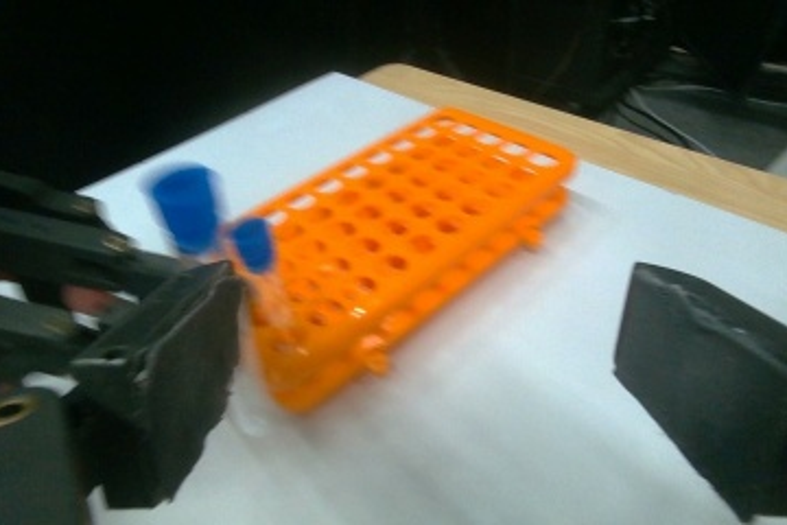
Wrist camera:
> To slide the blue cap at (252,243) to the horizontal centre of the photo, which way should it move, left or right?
right
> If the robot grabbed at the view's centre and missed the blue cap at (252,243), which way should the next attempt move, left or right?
left
